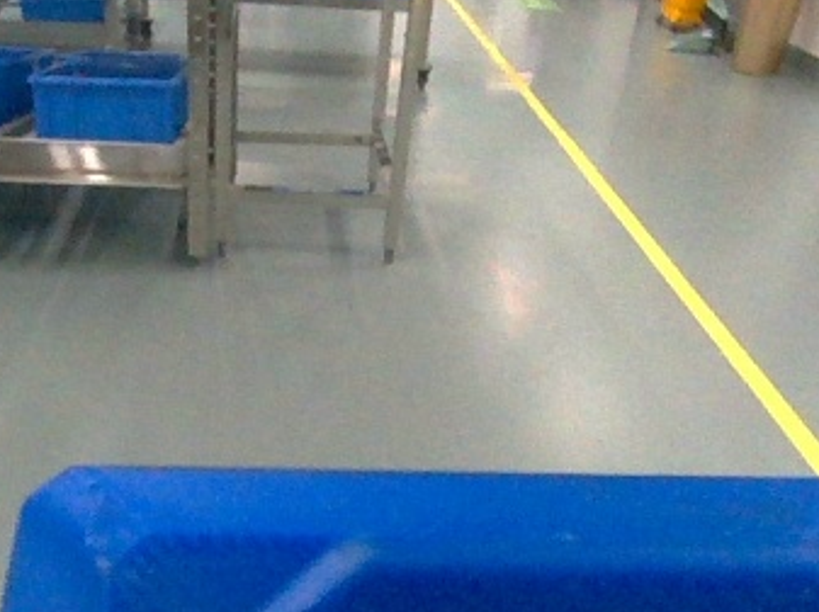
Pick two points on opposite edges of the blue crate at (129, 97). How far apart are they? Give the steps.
Physical size ≈ 35.7 cm
Opposite edges: (35, 97), (185, 97)
Size in pixels = 185 - 35 = 150 px
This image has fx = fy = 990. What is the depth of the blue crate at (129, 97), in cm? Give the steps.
Depth = focal length × physical size / size in pixels = 990 × 35.7 / 150 = 235.6 cm
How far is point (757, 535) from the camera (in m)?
0.064
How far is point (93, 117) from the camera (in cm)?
234.5
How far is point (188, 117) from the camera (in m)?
2.480
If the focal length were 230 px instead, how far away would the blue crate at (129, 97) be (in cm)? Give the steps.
Depth = focal length × physical size / size in pixels = 230 × 35.7 / 150 = 54.7 cm
